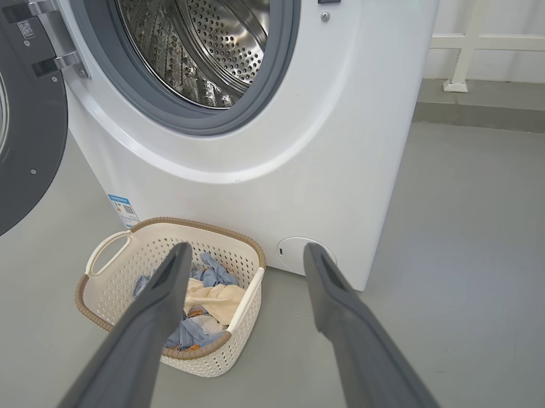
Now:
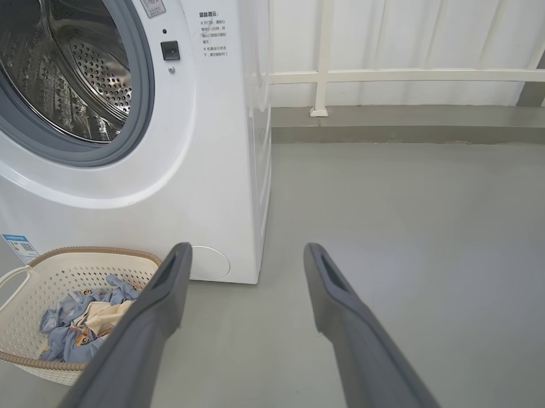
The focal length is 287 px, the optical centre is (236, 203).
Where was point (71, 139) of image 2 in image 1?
[183, 103]
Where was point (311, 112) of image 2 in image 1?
[446, 86]
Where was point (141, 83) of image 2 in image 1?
[280, 34]
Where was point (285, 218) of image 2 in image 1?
[403, 215]
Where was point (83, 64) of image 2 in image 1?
[197, 20]
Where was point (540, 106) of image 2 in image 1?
out of view
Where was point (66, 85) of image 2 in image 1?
[178, 43]
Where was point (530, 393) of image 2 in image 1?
out of view
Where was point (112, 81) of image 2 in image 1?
[225, 40]
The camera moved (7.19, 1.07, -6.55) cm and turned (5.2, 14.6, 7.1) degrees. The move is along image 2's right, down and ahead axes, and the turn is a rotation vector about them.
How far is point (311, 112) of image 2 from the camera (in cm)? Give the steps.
Match in image 1: (446, 86)
Lens distortion: too large to triangulate
Depth by eye: about 111.7 cm
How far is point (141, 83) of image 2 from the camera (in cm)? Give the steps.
Match in image 1: (280, 34)
Lens distortion: small
Corrected for the turn = (280, 34) rotated by (-5.2, -14.6, -7.1) degrees = (187, 68)
Disparity in x = 187 - 141 = 46 px
Pixels from centre = 187 - 236 = -49 px
Depth = (focal length * move right - pixels from centre * move ahead) / disparity = (287 * 7.19 - (-49) * (-6.55)) / 46 = (2063.53 - 320.95) / 46 = 1742.58 / 46 = 37.9 cm
